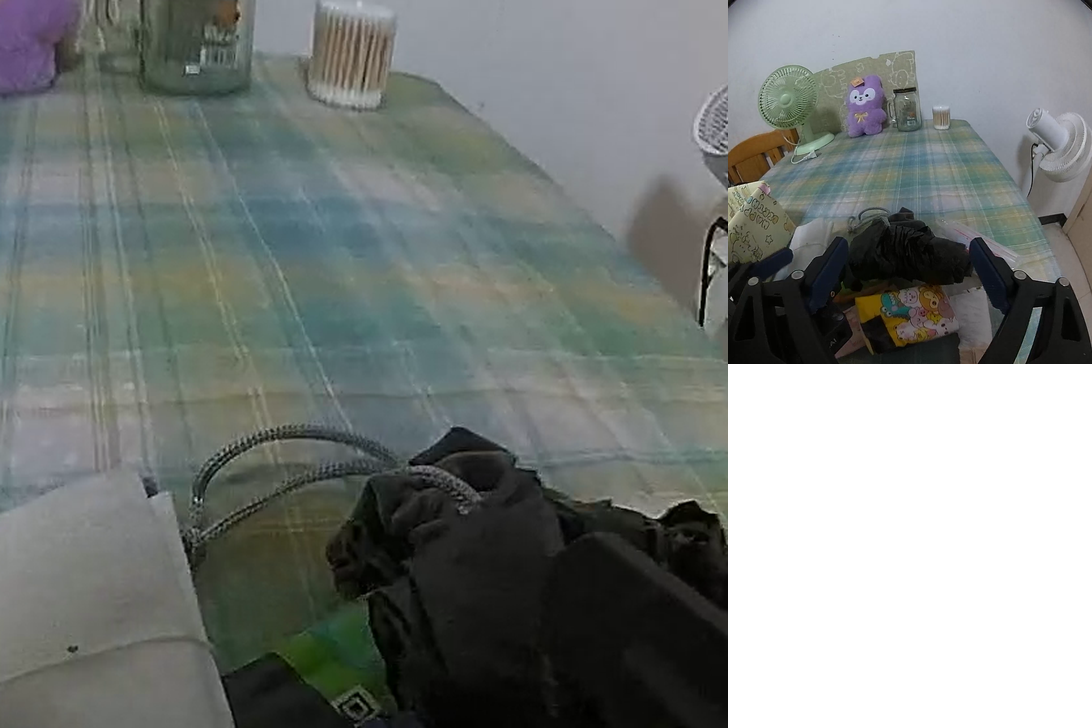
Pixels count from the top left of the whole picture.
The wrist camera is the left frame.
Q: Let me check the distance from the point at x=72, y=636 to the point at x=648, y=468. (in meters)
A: 0.207 m.
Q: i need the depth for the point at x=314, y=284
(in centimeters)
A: 31.5 cm.
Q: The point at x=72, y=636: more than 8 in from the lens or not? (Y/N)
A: N.
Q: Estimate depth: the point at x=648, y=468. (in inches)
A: 10.3 in.
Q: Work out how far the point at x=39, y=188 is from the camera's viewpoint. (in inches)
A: 13.9 in.
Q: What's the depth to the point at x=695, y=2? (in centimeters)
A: 69.6 cm.
